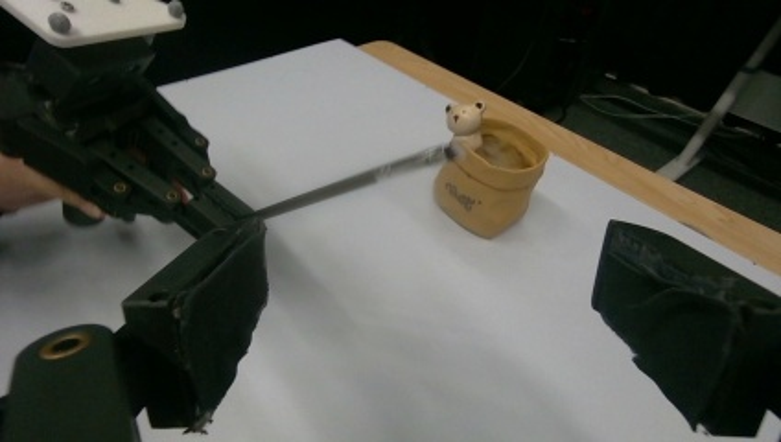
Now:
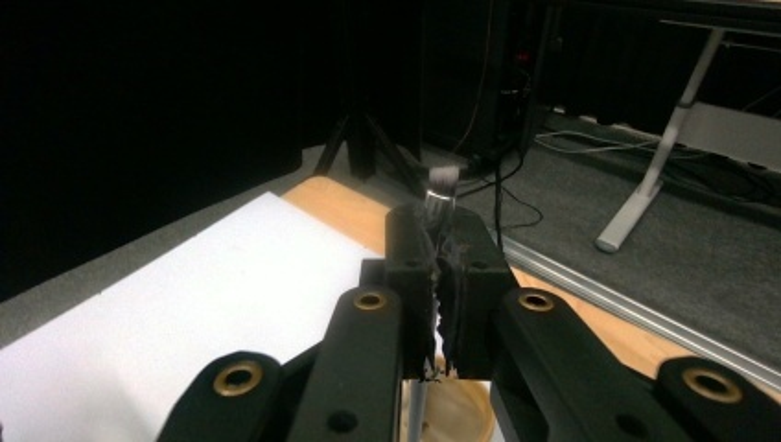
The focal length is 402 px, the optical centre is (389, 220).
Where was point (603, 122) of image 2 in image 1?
[653, 92]
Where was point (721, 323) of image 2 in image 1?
hidden
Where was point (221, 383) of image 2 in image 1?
on the gripper
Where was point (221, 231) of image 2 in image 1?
[296, 58]
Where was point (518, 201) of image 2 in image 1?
hidden
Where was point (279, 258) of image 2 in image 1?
[348, 82]
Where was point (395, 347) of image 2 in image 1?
on the gripper
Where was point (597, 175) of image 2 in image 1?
[637, 141]
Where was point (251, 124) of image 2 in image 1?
[310, 21]
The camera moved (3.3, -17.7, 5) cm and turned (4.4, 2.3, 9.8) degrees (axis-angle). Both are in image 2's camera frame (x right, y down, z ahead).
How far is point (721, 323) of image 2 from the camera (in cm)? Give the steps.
Match in image 1: hidden, so can't triangulate
Depth: about 111.6 cm
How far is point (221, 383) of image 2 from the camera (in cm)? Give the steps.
Match in image 1: it moves with the camera, so can't triangulate
Depth: about 5.5 cm
